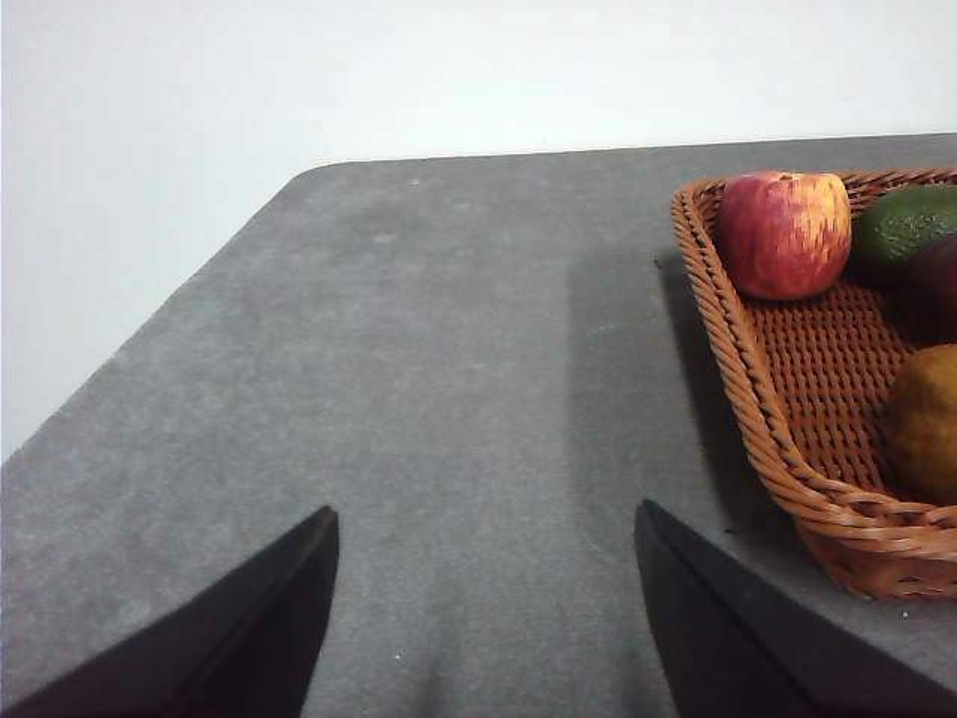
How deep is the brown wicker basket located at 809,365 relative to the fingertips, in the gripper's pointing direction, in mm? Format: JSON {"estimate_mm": 209}
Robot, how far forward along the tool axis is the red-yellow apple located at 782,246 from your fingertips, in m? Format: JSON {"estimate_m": 0.249}
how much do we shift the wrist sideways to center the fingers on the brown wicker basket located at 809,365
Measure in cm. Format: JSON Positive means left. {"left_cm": -15.7}
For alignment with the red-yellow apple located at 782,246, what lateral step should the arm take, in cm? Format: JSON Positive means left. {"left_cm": -15.1}
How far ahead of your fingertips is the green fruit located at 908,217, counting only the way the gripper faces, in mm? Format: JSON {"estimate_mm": 263}
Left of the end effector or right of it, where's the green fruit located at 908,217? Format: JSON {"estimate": "right"}
